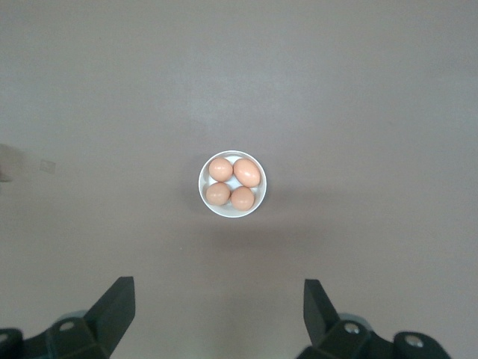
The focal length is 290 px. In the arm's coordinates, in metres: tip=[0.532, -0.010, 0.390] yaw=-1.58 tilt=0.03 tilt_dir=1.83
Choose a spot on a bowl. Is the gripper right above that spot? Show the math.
Bowl: pixel (232, 184)
Where the gripper would land: (239, 189)
Gap right in the image ≈ -0.013 m
Gap up in the image ≈ 0.006 m
Image right, in the arm's axes = (cos(yaw), sin(yaw)) = (cos(-1.58), sin(-1.58)) = (-0.009, -1.000)
Image up, in the arm's axes = (-sin(yaw), cos(yaw)) = (1.000, -0.009)
Move = gap right × image right + gap up × image up = -0.013 × (-0.009, -1.000) + 0.006 × (1.000, -0.009) = (0.006, 0.013) m
New position = tip + move = (0.532, -0.010) + (0.006, 0.013) = (0.538, 0.003) m
Length of the move = √(0.006² + 0.013²) = 0.014 m
Lined up (within 0.02 m)? 0.014 < 0.02, so yes
